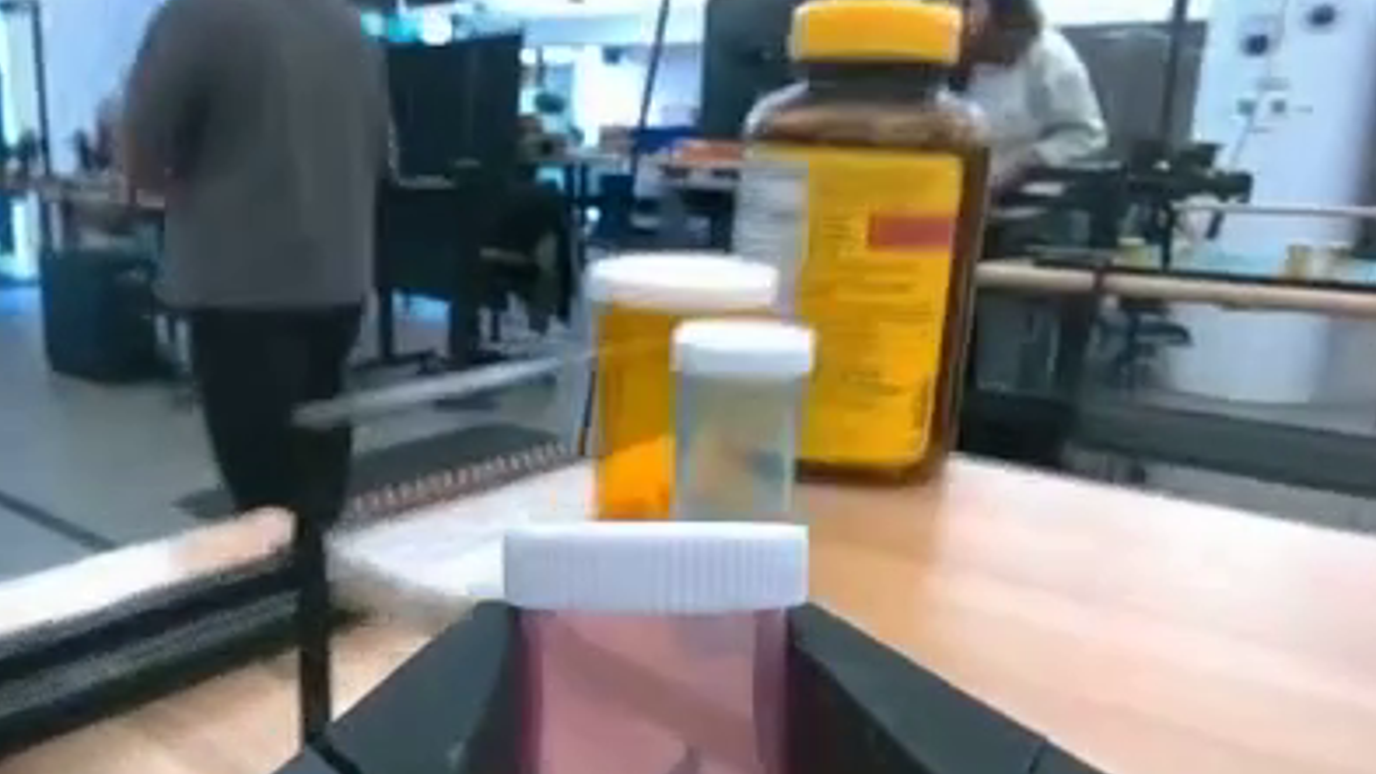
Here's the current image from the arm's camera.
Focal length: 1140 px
Range to the white cap?
[A] 1.2 centimetres
[B] 4.9 centimetres
[C] 2.4 centimetres
[D] 9.9 centimetres
Answer: D
How much length does the white cap have?
[A] 2.7 centimetres
[B] 4.9 centimetres
Answer: A
